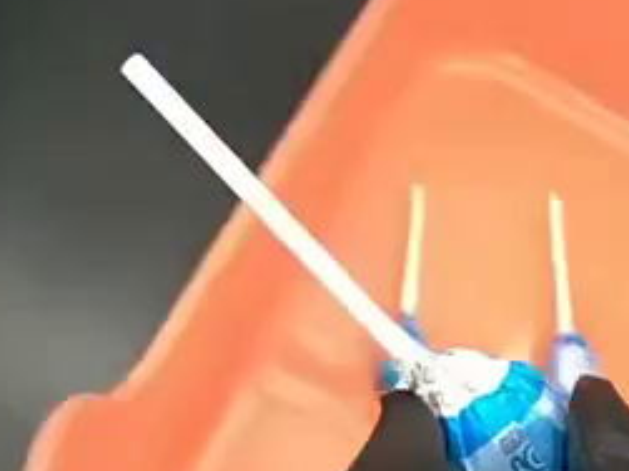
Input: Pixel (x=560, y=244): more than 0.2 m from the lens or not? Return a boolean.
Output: True
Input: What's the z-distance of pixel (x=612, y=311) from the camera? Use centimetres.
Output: About 29.2 cm
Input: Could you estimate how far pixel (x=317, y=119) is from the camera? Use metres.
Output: About 0.221 m
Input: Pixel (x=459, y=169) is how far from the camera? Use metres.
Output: About 0.307 m
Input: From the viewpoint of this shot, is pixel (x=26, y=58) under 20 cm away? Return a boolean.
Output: False
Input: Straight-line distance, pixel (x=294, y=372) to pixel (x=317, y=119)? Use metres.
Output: About 0.090 m
